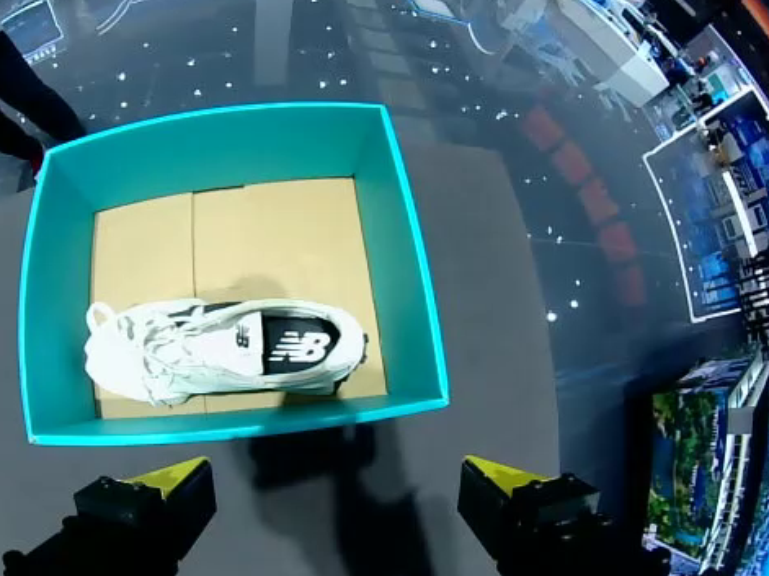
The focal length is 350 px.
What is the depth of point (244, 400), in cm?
37.0
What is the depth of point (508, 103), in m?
0.56
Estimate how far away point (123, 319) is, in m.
0.30
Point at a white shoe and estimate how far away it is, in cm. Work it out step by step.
Position in the image: (222, 346)
Endpoints: (224, 304), (229, 394)
Size in pixels = √((229 − 224)² + (394 − 304)²) = 90 px
Actual size ≈ 7.7 cm
Depth = focal length × actual size / size in pixels = 350 × 7.7 / 90 = 29.9 cm
